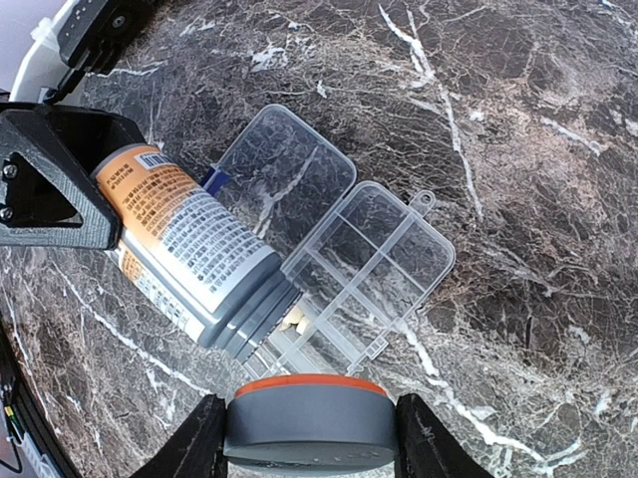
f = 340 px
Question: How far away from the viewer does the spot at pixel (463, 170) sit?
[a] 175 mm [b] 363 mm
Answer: a

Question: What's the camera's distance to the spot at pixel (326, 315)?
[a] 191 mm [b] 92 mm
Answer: a

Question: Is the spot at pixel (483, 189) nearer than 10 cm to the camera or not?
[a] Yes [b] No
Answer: b

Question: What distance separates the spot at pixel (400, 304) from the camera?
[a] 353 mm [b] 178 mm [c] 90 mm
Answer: b

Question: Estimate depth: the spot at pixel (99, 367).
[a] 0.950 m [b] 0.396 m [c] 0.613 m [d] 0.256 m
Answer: d

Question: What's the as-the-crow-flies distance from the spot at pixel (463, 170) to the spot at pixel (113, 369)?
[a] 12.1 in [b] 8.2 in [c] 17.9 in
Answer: a

